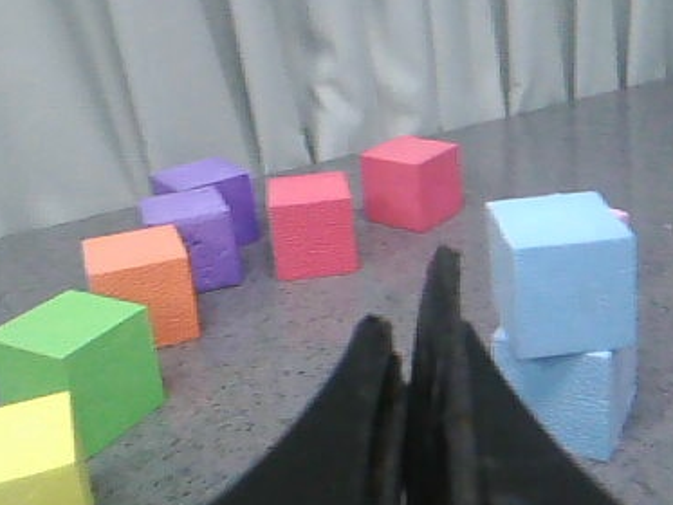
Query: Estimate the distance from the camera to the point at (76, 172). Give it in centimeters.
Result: 81.7 centimeters
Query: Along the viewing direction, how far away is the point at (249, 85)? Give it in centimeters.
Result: 85.8 centimeters
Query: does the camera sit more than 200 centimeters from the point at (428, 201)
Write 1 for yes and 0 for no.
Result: 0
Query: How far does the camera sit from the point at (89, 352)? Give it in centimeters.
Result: 48.2 centimeters
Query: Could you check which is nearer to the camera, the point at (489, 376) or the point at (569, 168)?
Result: The point at (489, 376)
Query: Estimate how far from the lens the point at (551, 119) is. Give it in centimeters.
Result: 99.1 centimeters
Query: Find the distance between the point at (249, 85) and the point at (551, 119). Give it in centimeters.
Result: 35.6 centimeters
